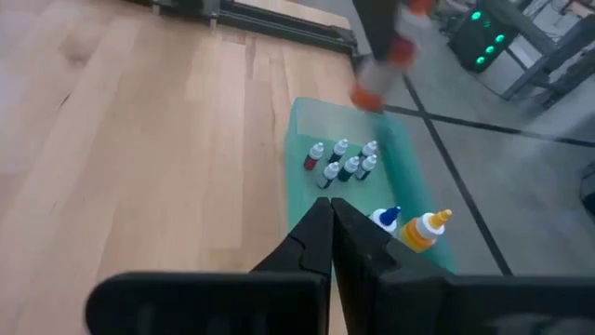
From the look of it, the tray stand small bottles at pixel column 348, row 169 are 0.44 meters from the camera.
From the look of it, pixel column 376, row 240 is 0.07 meters from the camera.
From the look of it, pixel column 301, row 108 is 0.45 meters from the camera.
From the look of it, pixel column 498, row 146 is 2.47 meters from the camera.
From the look of it, pixel column 330, row 116 is 0.48 meters from the camera.
From the look of it, pixel column 122, row 161 is 0.37 meters from the camera.
The direct distance between the tray stand small bottles at pixel column 348, row 169 and pixel column 498, row 146 works out to 2.59 meters.
